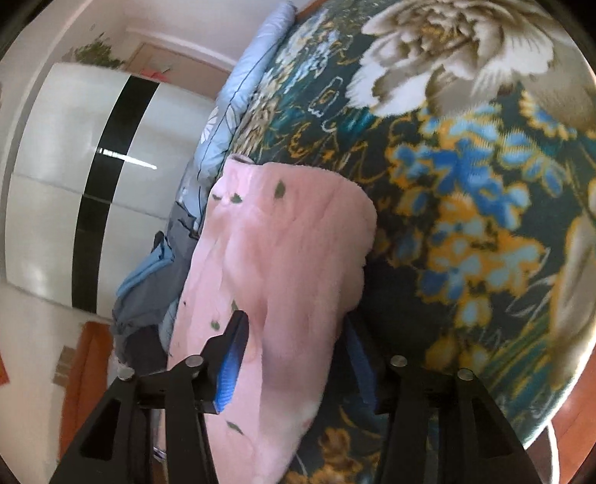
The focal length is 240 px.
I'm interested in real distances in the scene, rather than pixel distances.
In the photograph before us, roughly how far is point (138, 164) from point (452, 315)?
198.8cm

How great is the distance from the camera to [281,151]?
250 mm

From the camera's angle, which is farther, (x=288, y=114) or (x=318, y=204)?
(x=288, y=114)

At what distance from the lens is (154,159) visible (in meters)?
1.504

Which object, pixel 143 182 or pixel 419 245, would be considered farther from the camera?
pixel 143 182

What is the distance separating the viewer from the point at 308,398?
4.00 inches

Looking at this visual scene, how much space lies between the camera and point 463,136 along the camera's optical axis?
0.089m

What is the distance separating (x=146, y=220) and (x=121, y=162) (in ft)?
1.721

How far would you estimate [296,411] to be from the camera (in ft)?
0.330

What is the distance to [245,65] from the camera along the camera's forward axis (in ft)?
1.572

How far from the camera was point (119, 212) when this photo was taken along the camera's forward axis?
1.461 meters

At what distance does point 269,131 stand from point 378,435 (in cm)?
34.8

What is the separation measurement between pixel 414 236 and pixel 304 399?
0.324 ft

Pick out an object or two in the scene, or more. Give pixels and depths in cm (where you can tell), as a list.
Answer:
- glossy white wardrobe (64,183)
- plush floral blanket (467,206): 8.4 cm
- pink garment (278,260)

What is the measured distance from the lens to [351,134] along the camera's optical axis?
159 mm

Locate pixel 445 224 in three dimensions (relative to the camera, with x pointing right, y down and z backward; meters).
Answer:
(0.067, -0.009, -0.091)

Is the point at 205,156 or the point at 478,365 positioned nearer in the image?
the point at 478,365

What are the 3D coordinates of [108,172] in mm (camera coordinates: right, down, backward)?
(-1450, -561, -1326)
